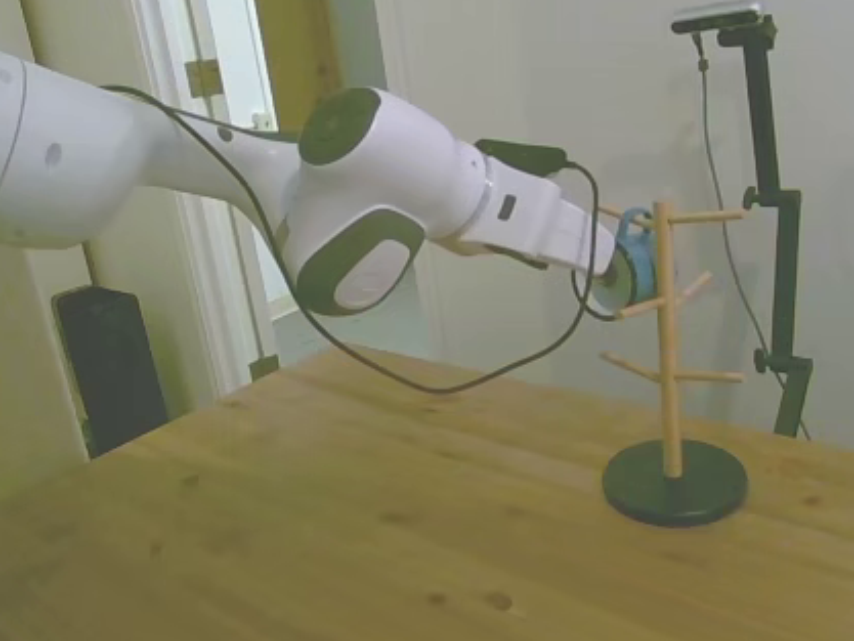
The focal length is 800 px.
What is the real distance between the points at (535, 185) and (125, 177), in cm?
30.5
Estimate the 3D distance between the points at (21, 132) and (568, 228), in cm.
39.3
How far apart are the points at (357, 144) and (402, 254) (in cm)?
9.8
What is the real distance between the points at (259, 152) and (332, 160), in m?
0.12
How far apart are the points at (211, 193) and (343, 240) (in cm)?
13.2
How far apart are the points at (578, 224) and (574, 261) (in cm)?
3.0
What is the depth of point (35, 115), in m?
0.44
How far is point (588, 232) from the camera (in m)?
0.66
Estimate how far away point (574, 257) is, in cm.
65.6
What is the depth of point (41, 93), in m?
0.45
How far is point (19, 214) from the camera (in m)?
0.45
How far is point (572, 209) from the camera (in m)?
0.65
